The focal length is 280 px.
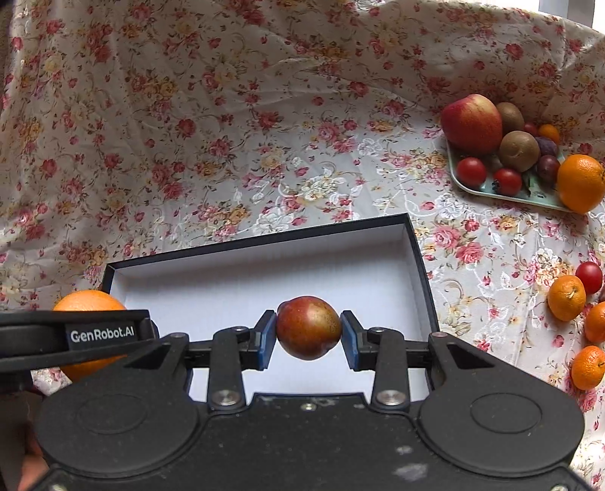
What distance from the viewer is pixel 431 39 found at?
0.264 m

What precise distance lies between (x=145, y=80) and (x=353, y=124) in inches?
10.94

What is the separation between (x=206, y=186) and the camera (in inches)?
13.51

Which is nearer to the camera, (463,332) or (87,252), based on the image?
(463,332)

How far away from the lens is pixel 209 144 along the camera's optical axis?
33.1 centimetres

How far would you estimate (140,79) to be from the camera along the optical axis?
0.260m

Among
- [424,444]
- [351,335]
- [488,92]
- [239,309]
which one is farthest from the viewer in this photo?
[488,92]

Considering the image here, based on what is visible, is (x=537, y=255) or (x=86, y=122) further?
(x=86, y=122)

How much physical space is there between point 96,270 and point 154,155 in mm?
185

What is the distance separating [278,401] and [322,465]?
0.065 feet

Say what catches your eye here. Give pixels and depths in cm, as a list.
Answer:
- tray [476,187]: 25.8 cm
- flowered cloth [227,132]: 33.0 cm
- reddish plum [309,326]: 11.8 cm
- apple [472,122]: 24.1 cm
- open box [416,264]: 20.8 cm

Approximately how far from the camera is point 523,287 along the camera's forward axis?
0.668 feet

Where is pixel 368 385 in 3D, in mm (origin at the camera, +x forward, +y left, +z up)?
(195, -44, -105)

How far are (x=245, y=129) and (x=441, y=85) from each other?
26.3 cm

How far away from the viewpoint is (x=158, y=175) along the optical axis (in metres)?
0.334

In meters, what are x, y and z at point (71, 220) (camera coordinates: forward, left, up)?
(0.283, 0.329, 0.038)

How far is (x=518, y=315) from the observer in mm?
193

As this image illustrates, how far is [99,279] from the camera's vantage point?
0.310 metres
